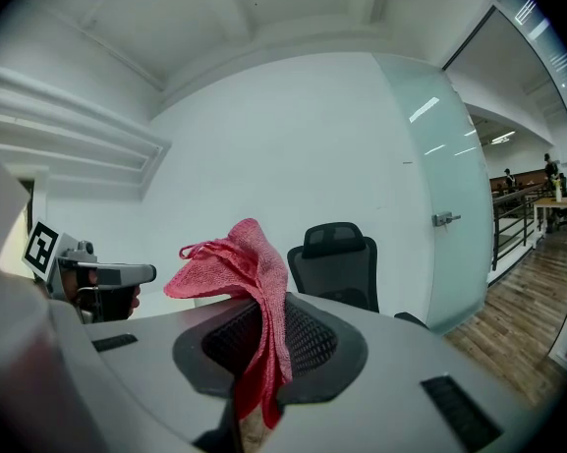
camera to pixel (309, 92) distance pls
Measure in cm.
86.0 cm

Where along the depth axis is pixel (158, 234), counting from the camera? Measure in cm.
115.8 cm

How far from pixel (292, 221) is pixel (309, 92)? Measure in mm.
972 mm

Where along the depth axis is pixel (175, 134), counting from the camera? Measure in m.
1.052 m

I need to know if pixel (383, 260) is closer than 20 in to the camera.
no

